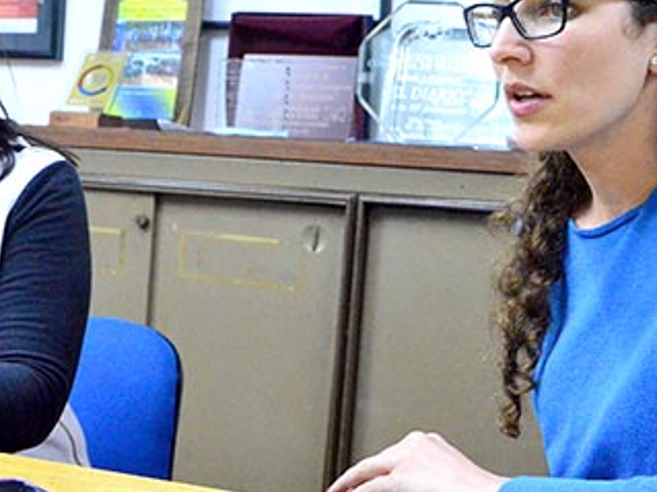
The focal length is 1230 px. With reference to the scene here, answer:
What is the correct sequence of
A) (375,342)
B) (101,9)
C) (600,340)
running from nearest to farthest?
(600,340)
(375,342)
(101,9)

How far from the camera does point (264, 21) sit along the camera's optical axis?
120 inches

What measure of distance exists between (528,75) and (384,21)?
5.52ft

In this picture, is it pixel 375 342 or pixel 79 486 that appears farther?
pixel 375 342

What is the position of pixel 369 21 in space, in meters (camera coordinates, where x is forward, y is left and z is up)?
(2.98, -0.10, 0.54)

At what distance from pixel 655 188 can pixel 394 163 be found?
4.04 ft

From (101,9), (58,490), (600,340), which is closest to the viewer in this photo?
(58,490)

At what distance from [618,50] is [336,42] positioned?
1.74 metres

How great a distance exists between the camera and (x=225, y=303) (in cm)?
268

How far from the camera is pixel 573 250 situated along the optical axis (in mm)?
1420

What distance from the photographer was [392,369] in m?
2.57

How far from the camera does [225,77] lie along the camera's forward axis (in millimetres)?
3097

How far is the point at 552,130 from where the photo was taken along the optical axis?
1.30 meters

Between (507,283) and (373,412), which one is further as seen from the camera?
(373,412)

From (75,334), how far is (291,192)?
1134 millimetres

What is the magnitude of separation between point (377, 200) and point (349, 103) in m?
0.43

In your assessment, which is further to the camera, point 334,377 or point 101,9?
point 101,9

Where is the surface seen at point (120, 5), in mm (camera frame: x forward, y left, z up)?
(3206, 548, 635)

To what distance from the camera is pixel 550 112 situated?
130 centimetres

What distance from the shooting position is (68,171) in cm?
163

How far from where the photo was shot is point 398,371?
2.56 metres

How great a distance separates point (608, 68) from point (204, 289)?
5.02ft

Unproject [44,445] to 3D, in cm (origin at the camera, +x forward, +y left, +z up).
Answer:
(152, 35, -25)
